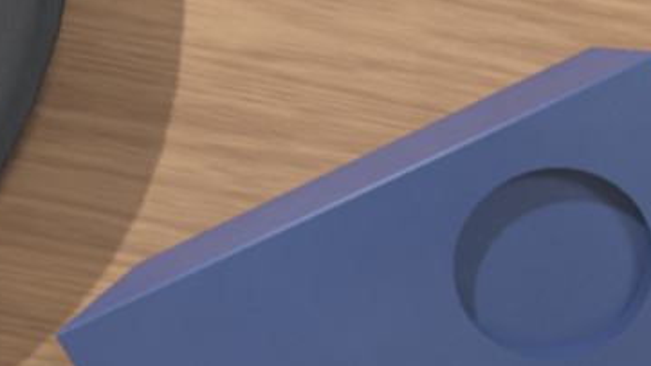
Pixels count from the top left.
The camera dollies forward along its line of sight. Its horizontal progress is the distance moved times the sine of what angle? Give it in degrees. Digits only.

13

